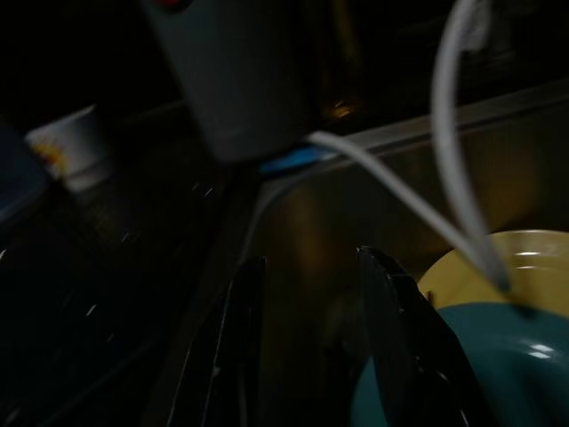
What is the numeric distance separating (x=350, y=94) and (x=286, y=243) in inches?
6.49

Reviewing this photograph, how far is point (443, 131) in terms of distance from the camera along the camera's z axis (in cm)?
20.2

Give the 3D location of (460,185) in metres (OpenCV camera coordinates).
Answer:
(0.097, -0.010, 0.197)

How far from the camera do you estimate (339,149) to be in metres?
0.34

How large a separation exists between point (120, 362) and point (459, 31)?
0.26 m

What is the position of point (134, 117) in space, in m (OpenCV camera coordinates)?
(-0.195, -0.112, 0.460)

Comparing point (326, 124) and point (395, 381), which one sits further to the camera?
point (326, 124)

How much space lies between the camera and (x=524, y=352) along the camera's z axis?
0.27 m

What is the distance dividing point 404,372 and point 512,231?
33.2cm

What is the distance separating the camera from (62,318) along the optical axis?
0.20 meters

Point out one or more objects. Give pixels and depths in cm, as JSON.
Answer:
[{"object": "teal plate", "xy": [502, 366], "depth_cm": 25.7}]

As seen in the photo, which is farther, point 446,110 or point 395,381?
point 446,110

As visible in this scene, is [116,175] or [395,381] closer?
[395,381]

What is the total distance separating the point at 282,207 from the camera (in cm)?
32.9

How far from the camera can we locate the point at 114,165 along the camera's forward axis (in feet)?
1.45

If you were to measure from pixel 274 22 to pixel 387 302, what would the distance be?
0.28 meters

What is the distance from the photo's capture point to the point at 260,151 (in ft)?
1.10

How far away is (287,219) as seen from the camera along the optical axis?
328mm
